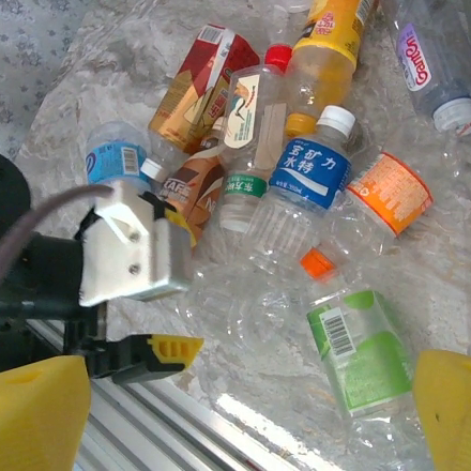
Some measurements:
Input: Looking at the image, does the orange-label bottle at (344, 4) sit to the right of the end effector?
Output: Yes
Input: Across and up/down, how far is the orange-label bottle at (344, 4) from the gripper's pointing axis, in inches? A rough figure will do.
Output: Right: 4 inches, up: 3 inches
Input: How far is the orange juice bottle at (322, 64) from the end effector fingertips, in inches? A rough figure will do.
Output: 14 inches
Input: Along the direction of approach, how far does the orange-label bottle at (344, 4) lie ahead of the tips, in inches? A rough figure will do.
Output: 14 inches
